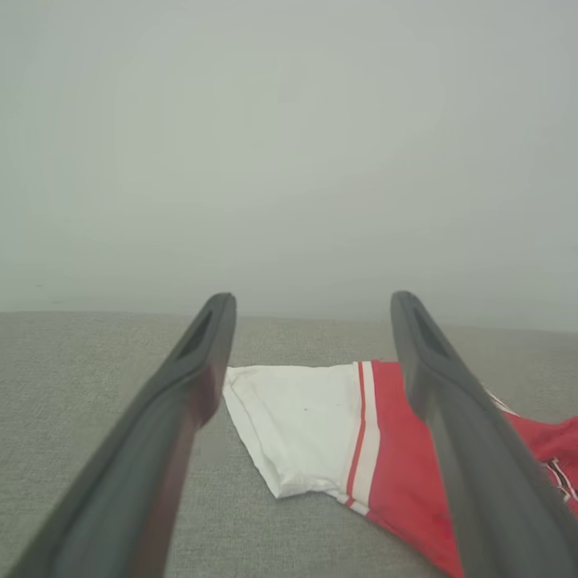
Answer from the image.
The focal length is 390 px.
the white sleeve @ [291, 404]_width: 8.7cm
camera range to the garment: 28.8cm
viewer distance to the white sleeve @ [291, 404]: 31.9cm
